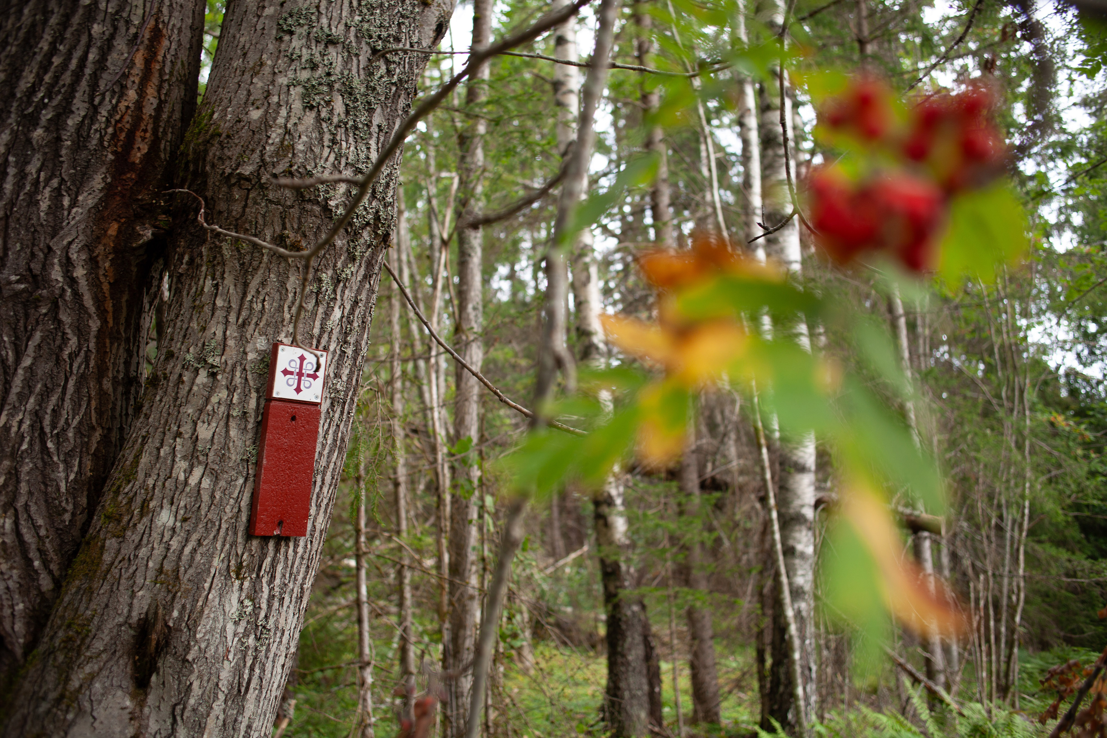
The distance between the lens and the birch tree trunk seen at [793, 450] is 3.71 meters.
Depth-wise, of the red wooden trail marker and the tree trunk seen at [403, 457], the nearer is the red wooden trail marker.
A ruler laid along the red wooden trail marker would read about 0.34 meters.
